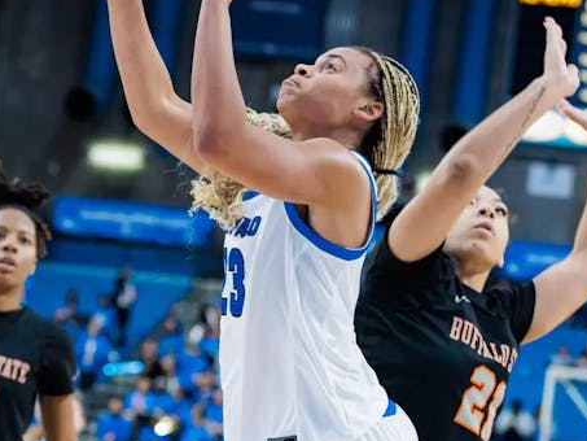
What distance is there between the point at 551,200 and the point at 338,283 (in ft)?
83.8

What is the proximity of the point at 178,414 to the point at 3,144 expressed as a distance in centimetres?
1007

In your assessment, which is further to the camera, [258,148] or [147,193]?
[147,193]

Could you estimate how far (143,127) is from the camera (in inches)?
178

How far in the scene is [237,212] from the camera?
407 cm

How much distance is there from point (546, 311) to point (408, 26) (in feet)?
80.7

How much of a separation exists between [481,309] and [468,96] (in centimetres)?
2413

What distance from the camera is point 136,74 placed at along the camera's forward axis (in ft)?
14.5

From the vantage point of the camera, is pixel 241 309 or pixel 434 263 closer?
pixel 241 309

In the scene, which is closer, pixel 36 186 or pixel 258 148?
pixel 258 148

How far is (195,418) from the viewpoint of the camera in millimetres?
21441

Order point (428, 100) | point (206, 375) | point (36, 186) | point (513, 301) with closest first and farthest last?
point (513, 301) < point (36, 186) < point (206, 375) < point (428, 100)

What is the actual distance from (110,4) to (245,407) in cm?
121

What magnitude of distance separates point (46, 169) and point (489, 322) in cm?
2591

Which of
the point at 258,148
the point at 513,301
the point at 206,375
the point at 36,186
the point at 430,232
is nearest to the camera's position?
the point at 258,148

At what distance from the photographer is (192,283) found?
90.8 feet

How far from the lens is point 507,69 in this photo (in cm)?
2924

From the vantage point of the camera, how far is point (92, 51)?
30.1 metres

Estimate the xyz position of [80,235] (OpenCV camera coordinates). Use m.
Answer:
(-3.57, 0.25, 28.59)

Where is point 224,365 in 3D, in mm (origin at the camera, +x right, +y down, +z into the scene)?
(-156, 328, 3854)

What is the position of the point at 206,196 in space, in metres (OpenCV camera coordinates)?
(-0.21, -0.06, 4.15)

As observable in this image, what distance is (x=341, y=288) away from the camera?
3825 mm

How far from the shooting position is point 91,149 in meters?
30.3
